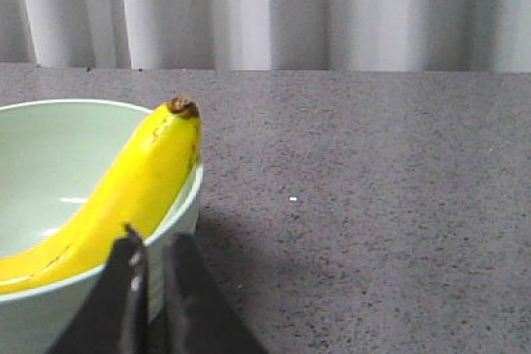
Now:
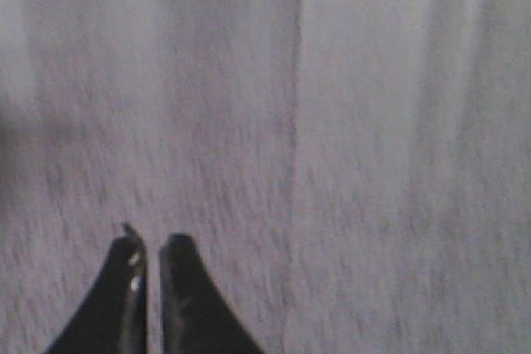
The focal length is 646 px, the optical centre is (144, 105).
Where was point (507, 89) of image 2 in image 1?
out of view
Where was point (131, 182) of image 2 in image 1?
[392, 347]
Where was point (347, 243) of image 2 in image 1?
out of view
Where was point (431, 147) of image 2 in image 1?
out of view
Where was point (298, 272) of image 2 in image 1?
out of view
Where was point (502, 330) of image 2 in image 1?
out of view
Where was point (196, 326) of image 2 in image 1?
on the gripper
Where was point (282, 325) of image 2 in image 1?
out of view
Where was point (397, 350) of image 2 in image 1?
out of view
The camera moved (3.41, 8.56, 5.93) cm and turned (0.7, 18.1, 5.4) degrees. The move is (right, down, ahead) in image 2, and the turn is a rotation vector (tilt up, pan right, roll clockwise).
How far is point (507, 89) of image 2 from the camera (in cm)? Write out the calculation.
Same point in image 1: out of view, so can't triangulate
Depth by eye ≈ 36.5 cm
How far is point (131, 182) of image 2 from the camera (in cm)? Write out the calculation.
Same point in image 1: (392, 347)
Lens distortion: small
Without the rotation = (392, 347) rotated by (-0.7, -18.1, -5.4) degrees = (198, 325)
Shift in y = 325 - 182 = 143 px
Pixels from centre = 325 - 105 = 220 px
Depth = (focal length × move down - pixels from centre × move ahead) / shift = (646 × 8.56 - 220 × 5.93) / 143 = (5529.76 - 1304.6) / 143 = 4225.16 / 143 = 29.5 cm
